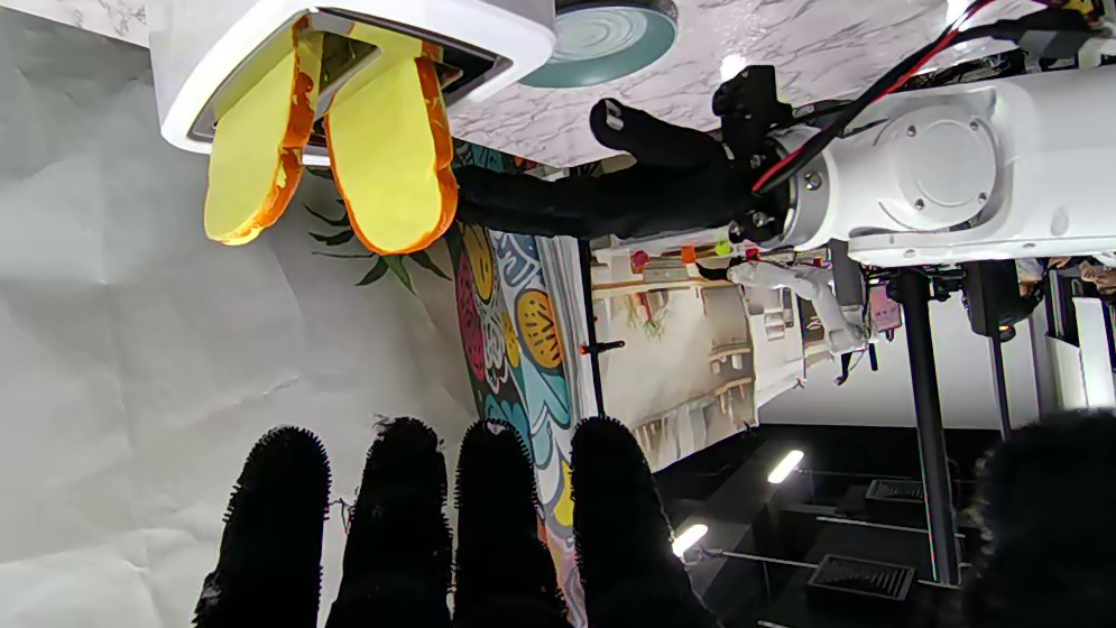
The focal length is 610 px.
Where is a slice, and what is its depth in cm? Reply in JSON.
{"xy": [265, 127], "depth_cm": 26.9}
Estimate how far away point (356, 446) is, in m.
0.936
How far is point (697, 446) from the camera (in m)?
3.379
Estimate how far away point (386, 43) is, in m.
0.257
